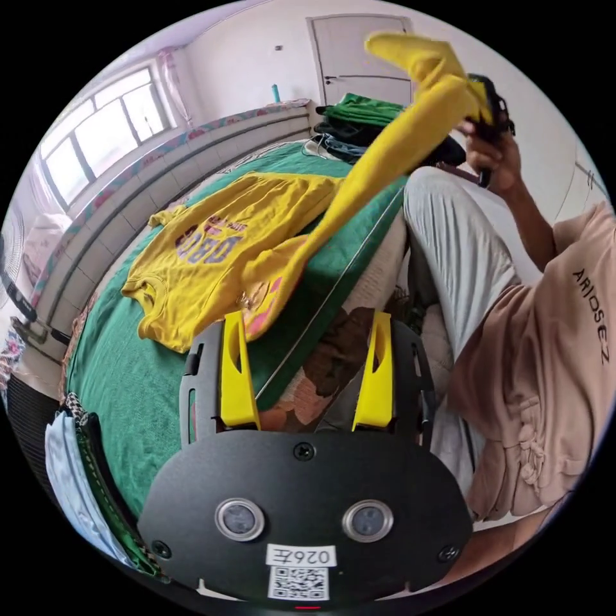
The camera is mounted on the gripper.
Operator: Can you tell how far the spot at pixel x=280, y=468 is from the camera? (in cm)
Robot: 4.1 cm
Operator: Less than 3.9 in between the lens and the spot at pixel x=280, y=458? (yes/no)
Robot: Yes
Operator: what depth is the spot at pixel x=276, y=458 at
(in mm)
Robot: 44 mm
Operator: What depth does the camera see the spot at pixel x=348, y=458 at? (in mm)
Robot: 44 mm
